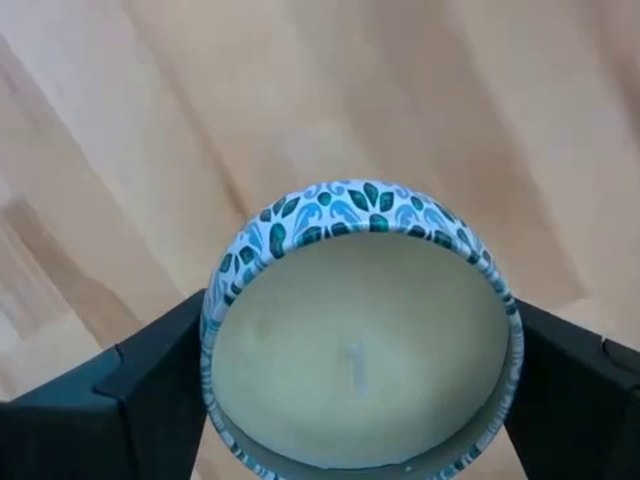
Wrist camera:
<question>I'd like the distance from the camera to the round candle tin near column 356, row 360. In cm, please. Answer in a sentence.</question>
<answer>Along the camera's viewing axis, the round candle tin near column 356, row 360 is 8.6 centimetres out.</answer>
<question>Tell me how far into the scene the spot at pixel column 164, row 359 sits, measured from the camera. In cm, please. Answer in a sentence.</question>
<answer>Measured from the camera, the spot at pixel column 164, row 359 is 7.1 centimetres away.</answer>
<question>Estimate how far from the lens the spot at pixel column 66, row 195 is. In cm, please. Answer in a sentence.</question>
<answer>The spot at pixel column 66, row 195 appears at a camera distance of 15.8 centimetres.</answer>
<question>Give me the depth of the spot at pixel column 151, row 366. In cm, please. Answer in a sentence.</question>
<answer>The image puts the spot at pixel column 151, row 366 at a depth of 6.7 centimetres.</answer>
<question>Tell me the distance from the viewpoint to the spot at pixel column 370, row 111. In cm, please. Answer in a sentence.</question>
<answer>The distance between the lens and the spot at pixel column 370, row 111 is 14.3 centimetres.</answer>
